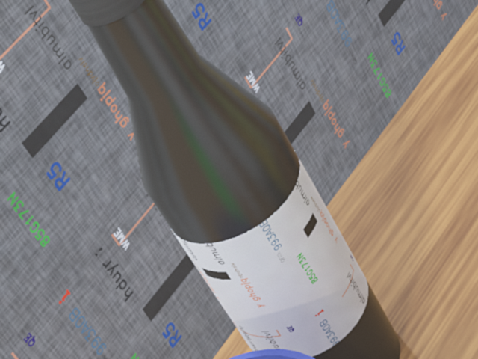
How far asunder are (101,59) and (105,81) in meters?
0.02

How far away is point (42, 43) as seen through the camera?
0.84m

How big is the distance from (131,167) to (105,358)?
0.465 feet

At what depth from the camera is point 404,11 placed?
1122mm

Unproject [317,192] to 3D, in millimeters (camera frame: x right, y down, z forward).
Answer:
(32, 5, 519)

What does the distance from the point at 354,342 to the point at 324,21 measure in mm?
548

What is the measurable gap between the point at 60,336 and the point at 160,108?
45.4cm

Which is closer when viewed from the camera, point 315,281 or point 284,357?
point 284,357

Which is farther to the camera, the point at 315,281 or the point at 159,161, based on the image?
the point at 315,281

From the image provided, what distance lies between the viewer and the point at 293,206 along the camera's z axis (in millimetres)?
497

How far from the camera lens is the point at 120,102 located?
0.90m

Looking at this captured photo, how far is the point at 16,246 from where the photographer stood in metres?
0.85

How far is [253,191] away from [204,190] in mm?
19

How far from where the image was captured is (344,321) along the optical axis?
20.89 inches

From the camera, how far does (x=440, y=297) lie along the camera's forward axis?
58.3cm

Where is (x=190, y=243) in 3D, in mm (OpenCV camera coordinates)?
(-20, 26, 502)

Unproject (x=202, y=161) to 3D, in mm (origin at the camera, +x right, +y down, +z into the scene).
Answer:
(-14, -7, 474)

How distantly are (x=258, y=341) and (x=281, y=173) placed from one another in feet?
0.28

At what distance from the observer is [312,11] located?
1035 mm

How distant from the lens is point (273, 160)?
0.49 metres
